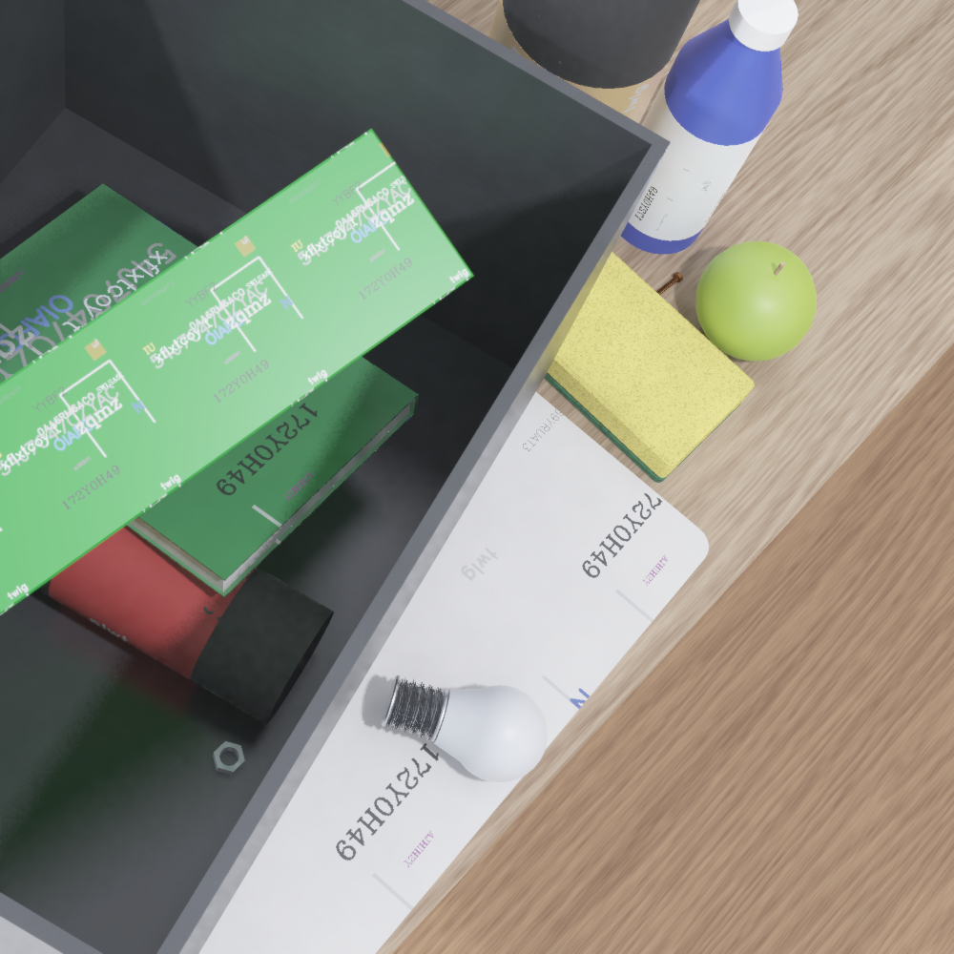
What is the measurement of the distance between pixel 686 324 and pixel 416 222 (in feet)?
1.17

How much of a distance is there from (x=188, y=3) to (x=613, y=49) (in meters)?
0.20

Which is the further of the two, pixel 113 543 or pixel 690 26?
pixel 690 26

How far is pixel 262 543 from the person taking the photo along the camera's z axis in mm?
749

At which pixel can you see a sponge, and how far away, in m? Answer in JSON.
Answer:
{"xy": [645, 373], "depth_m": 0.904}

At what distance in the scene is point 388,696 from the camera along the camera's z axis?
2.656 ft

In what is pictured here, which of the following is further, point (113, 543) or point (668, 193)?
point (668, 193)

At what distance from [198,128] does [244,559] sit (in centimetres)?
25.2

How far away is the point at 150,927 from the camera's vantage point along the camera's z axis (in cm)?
75.9

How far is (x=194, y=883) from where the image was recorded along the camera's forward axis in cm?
77.1

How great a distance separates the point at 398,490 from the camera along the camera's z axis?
0.87 meters

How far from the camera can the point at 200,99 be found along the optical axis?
0.85 metres

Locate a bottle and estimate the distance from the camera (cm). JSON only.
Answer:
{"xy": [711, 121], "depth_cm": 85.6}

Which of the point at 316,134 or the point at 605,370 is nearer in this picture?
the point at 316,134

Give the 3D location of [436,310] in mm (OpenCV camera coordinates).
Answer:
(-21, -87, 902)

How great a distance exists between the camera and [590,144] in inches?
28.98

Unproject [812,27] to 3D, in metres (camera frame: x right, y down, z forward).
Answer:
(0.207, -0.277, 1.059)

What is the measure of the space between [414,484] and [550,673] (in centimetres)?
11.8

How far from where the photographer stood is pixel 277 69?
80.0cm
